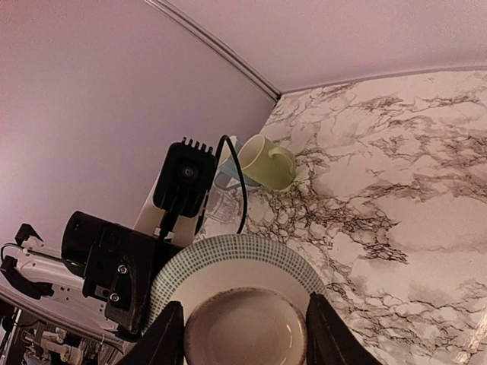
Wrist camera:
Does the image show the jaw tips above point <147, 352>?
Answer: Yes.
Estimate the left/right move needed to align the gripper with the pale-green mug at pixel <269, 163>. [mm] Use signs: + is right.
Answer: 60
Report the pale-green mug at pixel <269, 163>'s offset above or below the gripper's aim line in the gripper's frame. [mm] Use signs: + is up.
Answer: -93
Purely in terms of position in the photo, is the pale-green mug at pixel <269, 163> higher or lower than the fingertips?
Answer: Higher.
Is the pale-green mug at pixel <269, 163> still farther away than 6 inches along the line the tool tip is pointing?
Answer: Yes.
